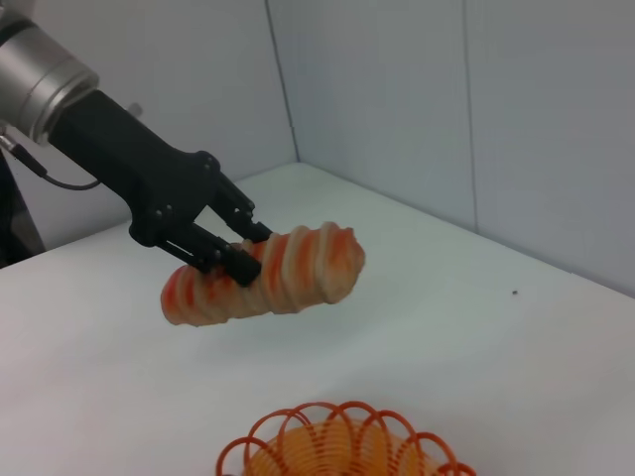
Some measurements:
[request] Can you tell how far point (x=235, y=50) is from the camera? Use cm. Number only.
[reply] 85.8
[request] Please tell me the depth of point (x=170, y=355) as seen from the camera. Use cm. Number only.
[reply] 55.4
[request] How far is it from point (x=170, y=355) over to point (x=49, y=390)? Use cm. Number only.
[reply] 11.0
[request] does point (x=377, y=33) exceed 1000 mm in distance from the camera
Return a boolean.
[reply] false
